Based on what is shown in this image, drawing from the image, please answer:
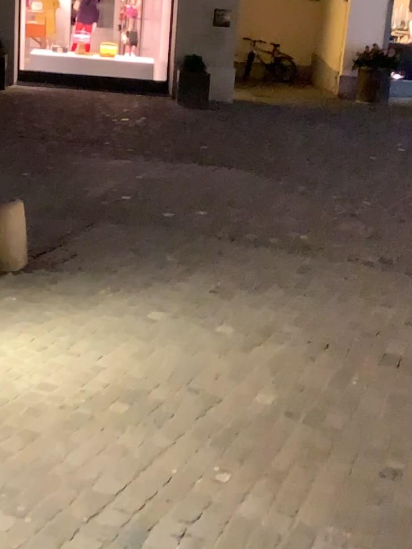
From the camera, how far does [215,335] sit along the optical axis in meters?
4.85

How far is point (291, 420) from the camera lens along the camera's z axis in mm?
4012

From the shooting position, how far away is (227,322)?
5.03m

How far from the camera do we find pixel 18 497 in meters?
3.21

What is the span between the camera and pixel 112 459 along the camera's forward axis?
355cm

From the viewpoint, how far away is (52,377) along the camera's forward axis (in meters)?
4.20

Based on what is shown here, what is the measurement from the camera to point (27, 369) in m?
4.27

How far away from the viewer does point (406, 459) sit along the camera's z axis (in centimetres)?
378
